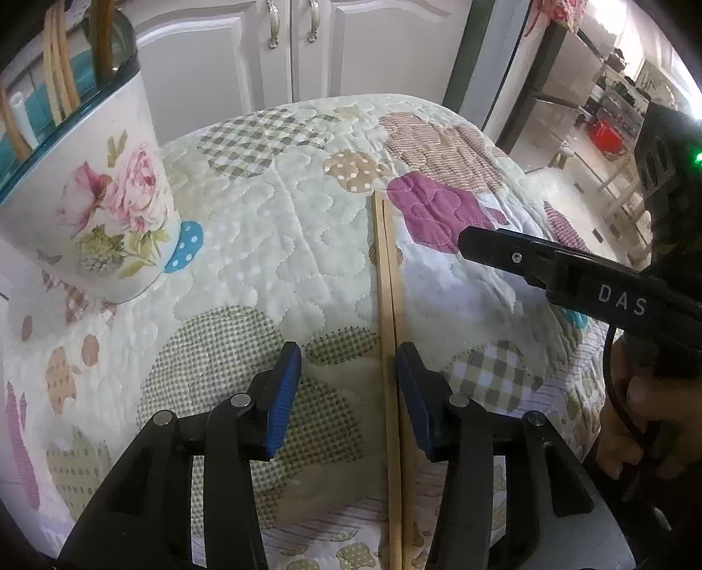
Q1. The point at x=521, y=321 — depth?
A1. 14.3 centimetres.

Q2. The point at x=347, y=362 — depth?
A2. 12.7 centimetres.

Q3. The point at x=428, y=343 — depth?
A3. 13.4 centimetres.

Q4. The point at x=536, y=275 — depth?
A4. 10.1 centimetres.

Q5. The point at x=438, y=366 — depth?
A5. 12.9 centimetres.

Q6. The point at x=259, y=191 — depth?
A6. 17.4 centimetres.

